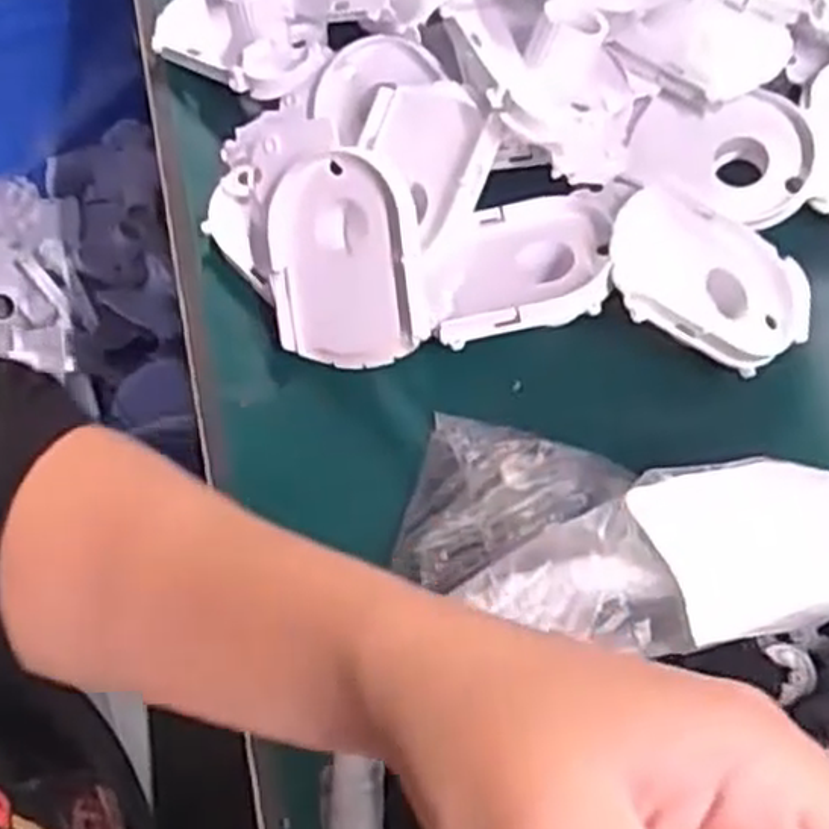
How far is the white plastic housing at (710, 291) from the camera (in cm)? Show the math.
Edges: (612, 234), (809, 334)
Real size ≈ 9.5 cm
Apparent size = √((809 − 612)² + (334 − 234)²) = 221 px
Focal length ≈ 1020 px
Distance = focal length × real size ÷ apparent size = 1020 × 9.5 ÷ 221 = 43.8 cm
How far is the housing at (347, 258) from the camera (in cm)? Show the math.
Edges: (347, 149), (347, 368)
Real size ≈ 9.2 cm
Apparent size = 368 − 149 = 219 px
Distance = focal length × real size ÷ apparent size = 1020 × 9.2 ÷ 219 = 42.8 cm
